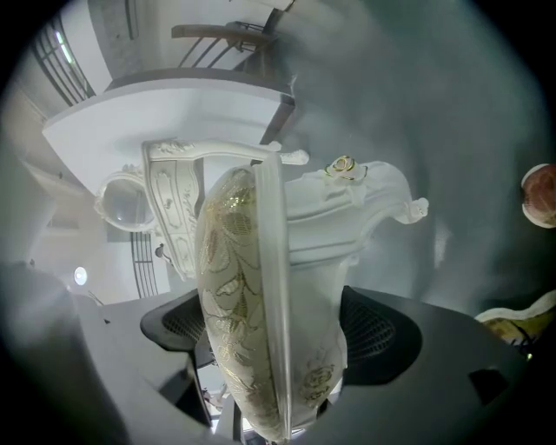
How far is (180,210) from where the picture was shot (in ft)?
1.962

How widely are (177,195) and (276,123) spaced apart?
844mm

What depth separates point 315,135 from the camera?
1.911ft

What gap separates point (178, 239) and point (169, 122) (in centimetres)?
85.0

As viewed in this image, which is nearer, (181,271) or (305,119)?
(305,119)

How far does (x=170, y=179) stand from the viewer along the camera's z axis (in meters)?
0.481

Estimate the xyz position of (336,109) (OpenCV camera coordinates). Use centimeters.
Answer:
(26.8, -50.7, 43.6)

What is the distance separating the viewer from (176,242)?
0.710 m

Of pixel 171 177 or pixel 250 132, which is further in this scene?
pixel 250 132

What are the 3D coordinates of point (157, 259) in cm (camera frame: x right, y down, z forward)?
(-394.1, 116.7, 345.6)

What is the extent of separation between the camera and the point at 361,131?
365 mm

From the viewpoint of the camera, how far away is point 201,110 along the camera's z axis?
64.5cm

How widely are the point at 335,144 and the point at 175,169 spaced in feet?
2.324

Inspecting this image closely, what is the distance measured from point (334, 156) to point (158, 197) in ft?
2.717

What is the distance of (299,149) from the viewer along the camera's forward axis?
2.356 feet

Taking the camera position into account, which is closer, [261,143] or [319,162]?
[319,162]

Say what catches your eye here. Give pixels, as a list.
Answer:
- cushion (234, 287)

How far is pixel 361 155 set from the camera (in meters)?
0.387
